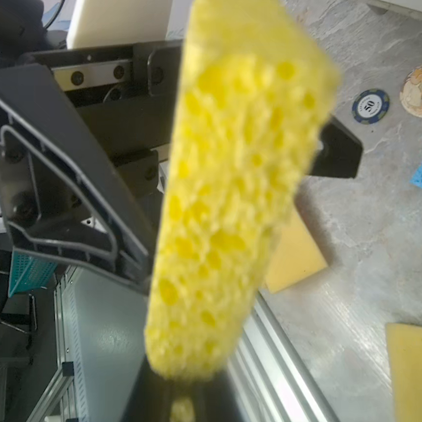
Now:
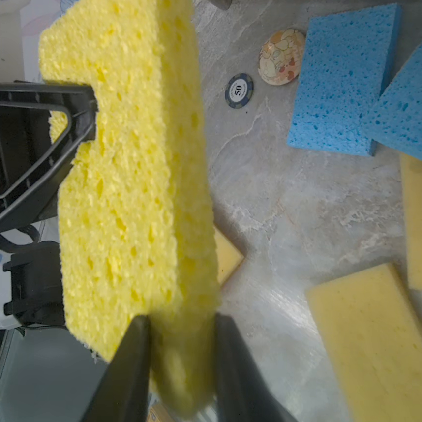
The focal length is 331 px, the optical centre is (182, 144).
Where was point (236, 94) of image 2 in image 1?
[366, 109]
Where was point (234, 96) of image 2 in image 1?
[363, 111]
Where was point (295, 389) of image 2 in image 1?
[346, 395]
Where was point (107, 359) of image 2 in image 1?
moved
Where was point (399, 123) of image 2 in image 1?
out of view
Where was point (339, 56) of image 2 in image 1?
out of view
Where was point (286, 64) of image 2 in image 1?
out of view
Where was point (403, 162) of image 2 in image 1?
out of view
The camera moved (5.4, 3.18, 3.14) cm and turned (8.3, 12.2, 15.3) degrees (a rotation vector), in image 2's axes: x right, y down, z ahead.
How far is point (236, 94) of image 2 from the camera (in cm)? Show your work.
Same point in image 1: (366, 109)
Lens distortion: small
Corrected for the turn = (366, 109) rotated by (-8.3, -12.2, -15.3) degrees = (274, 124)
Disparity in x = 274 − 236 = 38 px
Pixels from centre = 274 − 182 = 92 px
Depth = (focal length × move right − pixels from centre × move ahead) / disparity = (331 × 5.4 − 92 × 3.14) / 38 = (1787.4 − 288.88) / 38 = 1498.52 / 38 = 39.4 cm
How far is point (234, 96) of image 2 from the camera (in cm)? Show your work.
Same point in image 1: (363, 111)
Lens distortion: small
Corrected for the turn = (363, 111) rotated by (-8.3, -12.2, -15.3) degrees = (272, 126)
Disparity in x = 272 − 234 = 38 px
Pixels from centre = 272 − 182 = 90 px
Depth = (focal length × move right − pixels from centre × move ahead) / disparity = (331 × 5.4 − 90 × 3.14) / 38 = (1787.4 − 282.6) / 38 = 1504.8 / 38 = 39.6 cm
